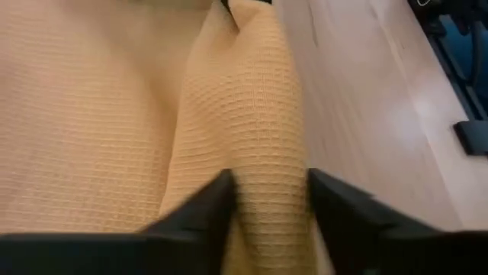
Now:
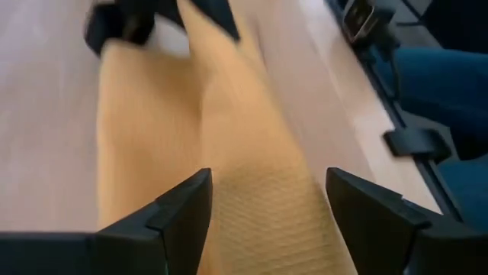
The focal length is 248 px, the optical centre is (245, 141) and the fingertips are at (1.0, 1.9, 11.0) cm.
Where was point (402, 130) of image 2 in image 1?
[478, 122]
